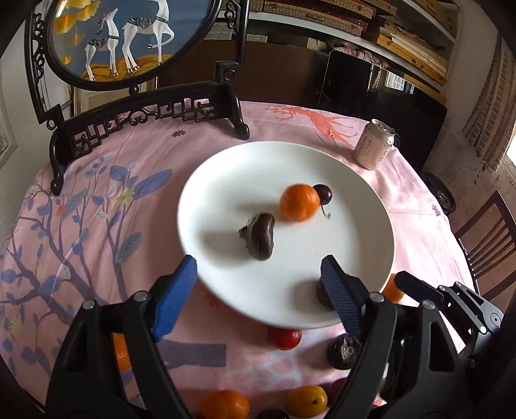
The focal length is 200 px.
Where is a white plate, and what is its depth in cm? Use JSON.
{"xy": [241, 182], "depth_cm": 26.5}
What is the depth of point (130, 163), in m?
0.268
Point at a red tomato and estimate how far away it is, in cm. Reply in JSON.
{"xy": [285, 339], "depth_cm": 13.4}
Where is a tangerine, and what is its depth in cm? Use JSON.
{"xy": [300, 201], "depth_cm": 20.7}
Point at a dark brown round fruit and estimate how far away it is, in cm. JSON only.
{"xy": [342, 351], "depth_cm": 13.1}
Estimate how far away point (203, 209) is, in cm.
21.8
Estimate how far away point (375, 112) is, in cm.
175.8
